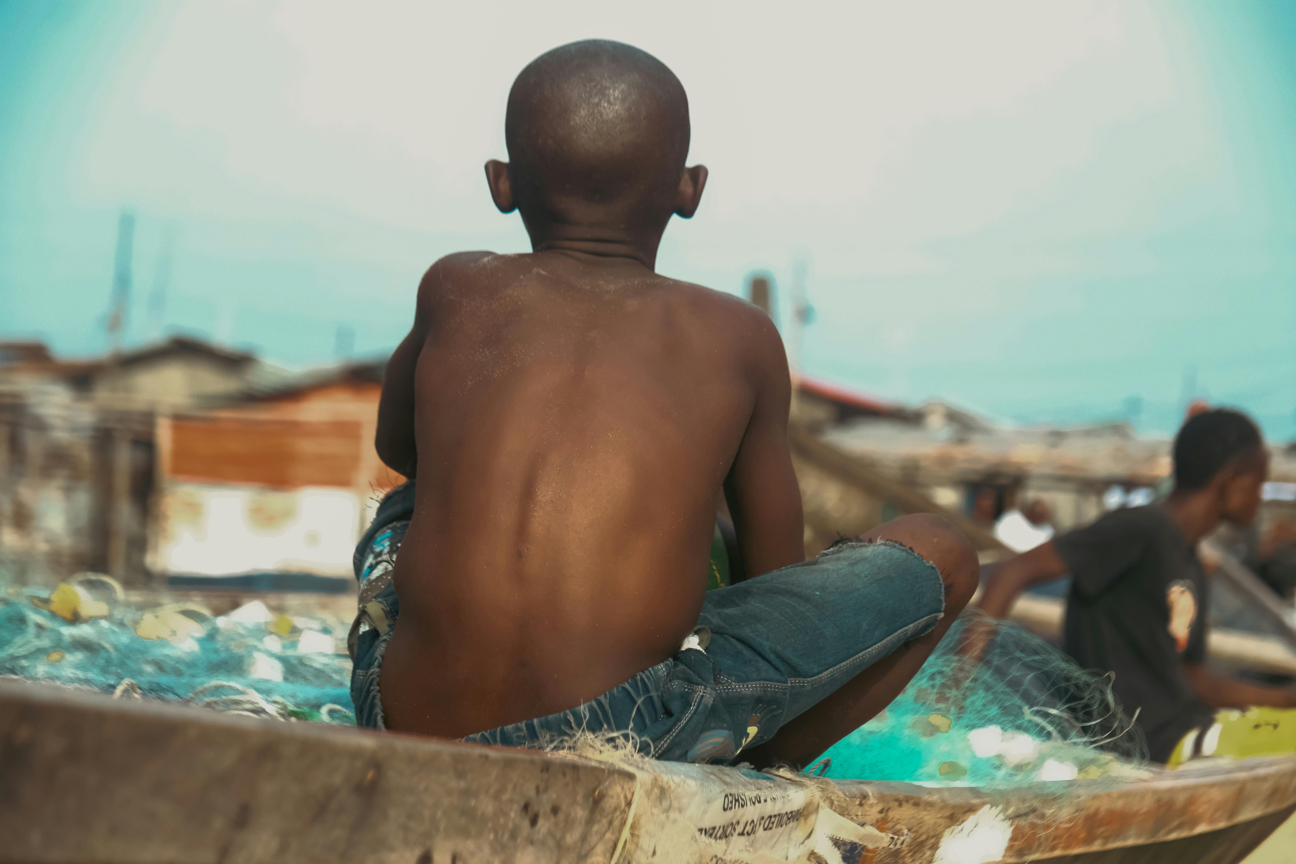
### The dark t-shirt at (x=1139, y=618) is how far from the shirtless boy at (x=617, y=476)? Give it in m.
approx. 1.50 m

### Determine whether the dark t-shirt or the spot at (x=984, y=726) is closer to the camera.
the spot at (x=984, y=726)

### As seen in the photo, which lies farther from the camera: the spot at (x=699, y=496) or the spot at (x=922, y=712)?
the spot at (x=922, y=712)

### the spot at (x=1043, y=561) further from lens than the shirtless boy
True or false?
true

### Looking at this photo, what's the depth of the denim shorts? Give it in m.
approx. 1.29 m

